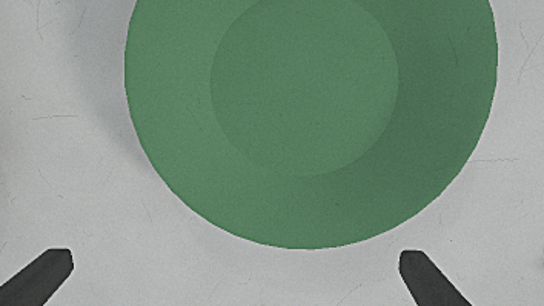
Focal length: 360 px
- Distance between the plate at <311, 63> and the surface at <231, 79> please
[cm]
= 4.1
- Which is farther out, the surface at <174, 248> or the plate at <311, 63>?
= surface at <174, 248>
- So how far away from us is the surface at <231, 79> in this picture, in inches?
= 7.2
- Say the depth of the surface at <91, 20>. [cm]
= 18.2
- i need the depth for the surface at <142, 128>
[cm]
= 17.8
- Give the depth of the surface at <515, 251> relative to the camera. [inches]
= 8.4
